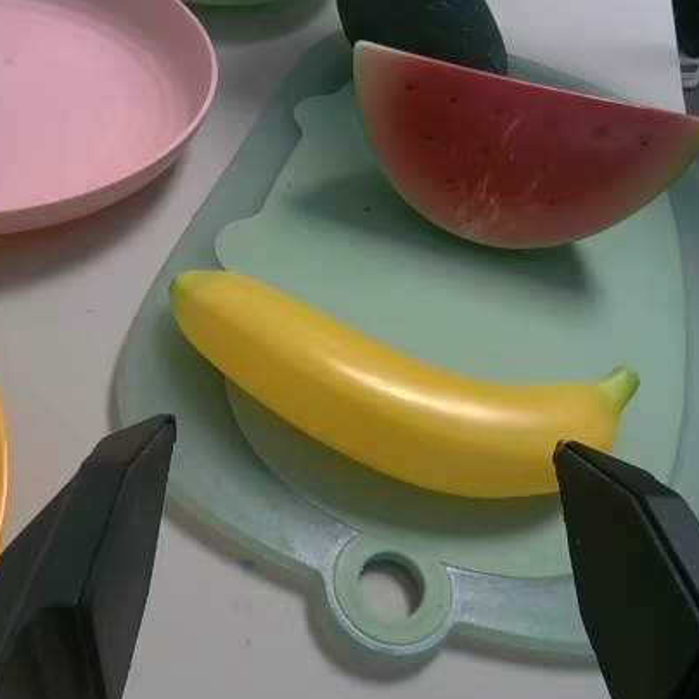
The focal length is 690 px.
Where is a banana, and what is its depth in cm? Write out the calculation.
Location: (448, 431)
Edge pixels: (194, 347), (610, 448)
Span in pixels = √((610 - 194)² + (448 - 347)²) = 428 px
True span ≈ 13.9 cm
Distance = focal length · true span / span in pixels = 690 · 13.9 / 428 = 22.4 cm
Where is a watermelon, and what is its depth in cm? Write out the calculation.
Location: (513, 163)
Edge pixels: (365, 129), (657, 196)
Span in pixels = √((657 - 365)² + (196 - 129)²) = 300 px
True span ≈ 12.1 cm
Distance = focal length · true span / span in pixels = 690 · 12.1 / 300 = 27.8 cm
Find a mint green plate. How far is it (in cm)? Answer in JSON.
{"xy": [594, 305], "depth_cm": 28.8}
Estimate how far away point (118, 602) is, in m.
0.093
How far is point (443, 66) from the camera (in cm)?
26.0
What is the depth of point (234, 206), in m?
0.288
